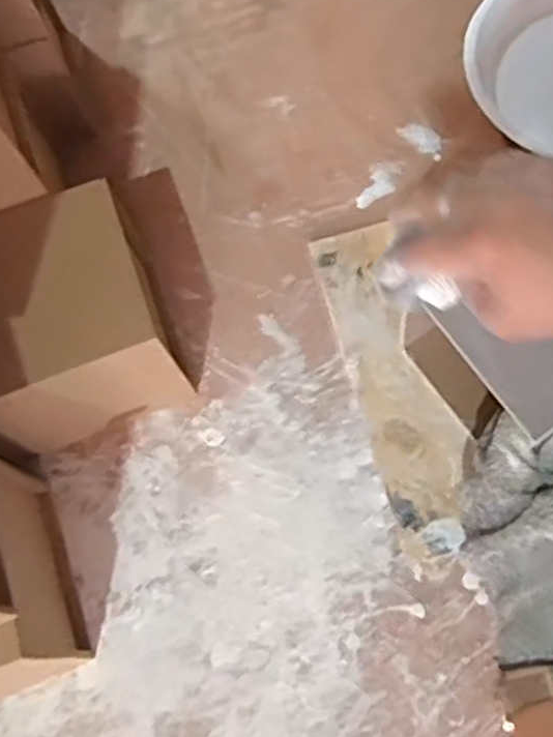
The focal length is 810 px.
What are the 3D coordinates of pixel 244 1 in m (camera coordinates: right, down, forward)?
(-0.026, -0.305, 0.649)

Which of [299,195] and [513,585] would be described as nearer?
[513,585]

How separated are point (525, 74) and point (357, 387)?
0.283 metres

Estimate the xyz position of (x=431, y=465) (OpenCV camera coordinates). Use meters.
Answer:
(0.101, 0.061, 0.521)

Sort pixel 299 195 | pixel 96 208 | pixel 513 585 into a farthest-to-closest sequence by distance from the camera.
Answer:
pixel 299 195 → pixel 96 208 → pixel 513 585

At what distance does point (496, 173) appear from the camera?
1.241 feet

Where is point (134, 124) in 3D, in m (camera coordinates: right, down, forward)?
(-0.110, -0.191, 0.623)

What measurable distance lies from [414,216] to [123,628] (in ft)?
1.030

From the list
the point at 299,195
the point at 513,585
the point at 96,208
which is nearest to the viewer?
the point at 513,585

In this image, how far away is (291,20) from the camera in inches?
25.10

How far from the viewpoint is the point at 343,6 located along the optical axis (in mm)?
635

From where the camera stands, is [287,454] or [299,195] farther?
[299,195]

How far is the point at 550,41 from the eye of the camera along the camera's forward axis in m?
0.602

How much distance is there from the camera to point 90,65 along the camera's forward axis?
65.1 centimetres

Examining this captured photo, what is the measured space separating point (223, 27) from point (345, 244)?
0.221 metres

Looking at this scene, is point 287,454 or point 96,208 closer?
point 96,208

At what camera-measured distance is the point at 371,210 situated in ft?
1.920

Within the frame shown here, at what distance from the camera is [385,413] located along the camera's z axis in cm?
53.5

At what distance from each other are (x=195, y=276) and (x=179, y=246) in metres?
0.026

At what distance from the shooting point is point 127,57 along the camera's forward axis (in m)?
0.649

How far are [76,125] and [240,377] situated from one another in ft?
0.781

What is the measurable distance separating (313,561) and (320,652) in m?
0.053

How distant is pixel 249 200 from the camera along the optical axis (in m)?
0.595
